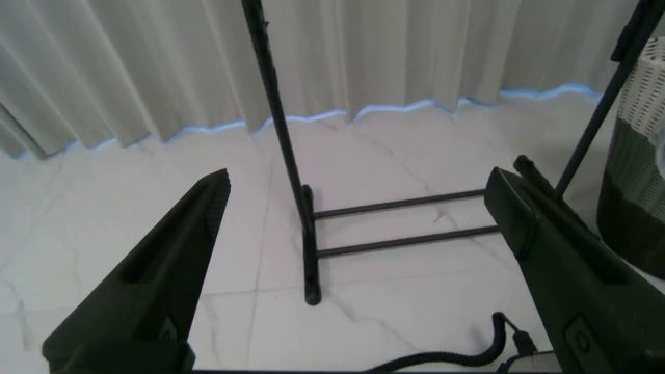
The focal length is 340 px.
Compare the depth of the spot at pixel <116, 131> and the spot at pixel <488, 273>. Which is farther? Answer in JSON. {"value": "spot at pixel <116, 131>"}
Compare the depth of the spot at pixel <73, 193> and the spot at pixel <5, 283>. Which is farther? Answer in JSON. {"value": "spot at pixel <73, 193>"}
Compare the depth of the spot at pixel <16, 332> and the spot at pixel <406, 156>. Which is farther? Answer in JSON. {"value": "spot at pixel <406, 156>"}
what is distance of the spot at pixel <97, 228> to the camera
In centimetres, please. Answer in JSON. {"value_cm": 109.3}
